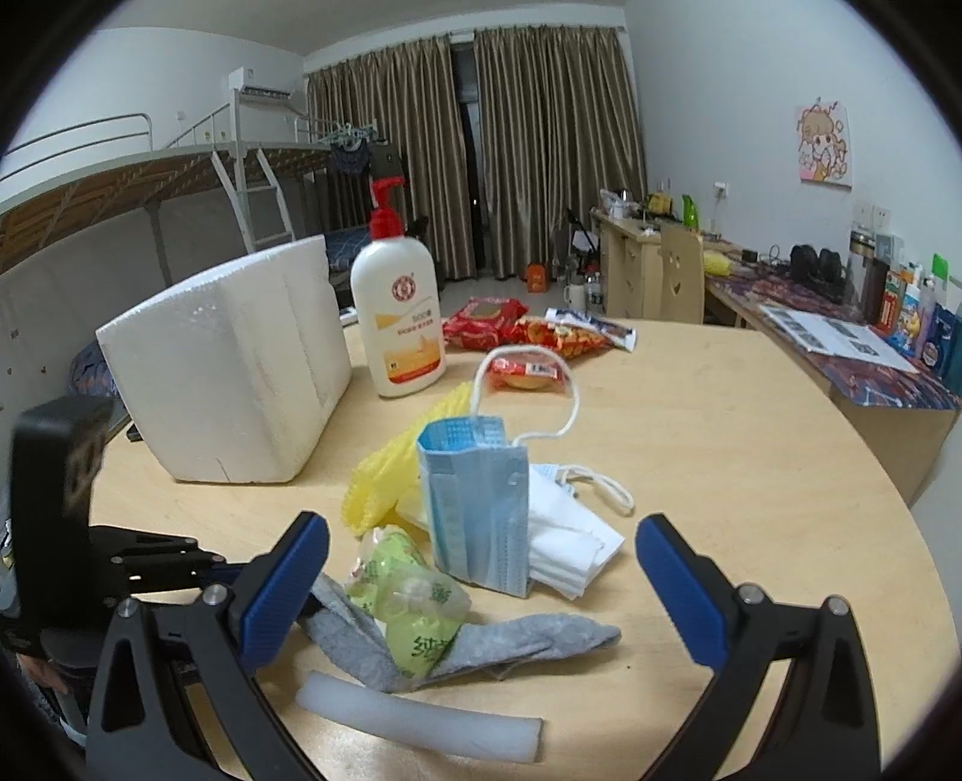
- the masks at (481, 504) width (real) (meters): 0.04
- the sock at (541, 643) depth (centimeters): 12
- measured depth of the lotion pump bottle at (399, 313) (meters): 0.30
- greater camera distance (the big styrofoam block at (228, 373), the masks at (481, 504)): big styrofoam block
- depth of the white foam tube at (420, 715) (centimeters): 11
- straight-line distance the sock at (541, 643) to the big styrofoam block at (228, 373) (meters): 0.23
